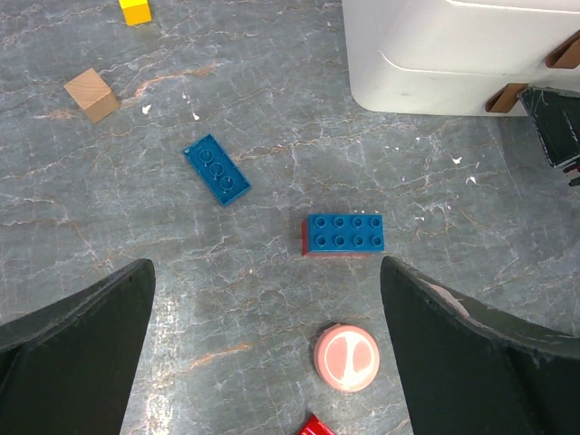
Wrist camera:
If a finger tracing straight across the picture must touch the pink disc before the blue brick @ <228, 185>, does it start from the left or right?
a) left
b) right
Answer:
b) right
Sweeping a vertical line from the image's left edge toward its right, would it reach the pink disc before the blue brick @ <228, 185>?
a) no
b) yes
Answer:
a) no
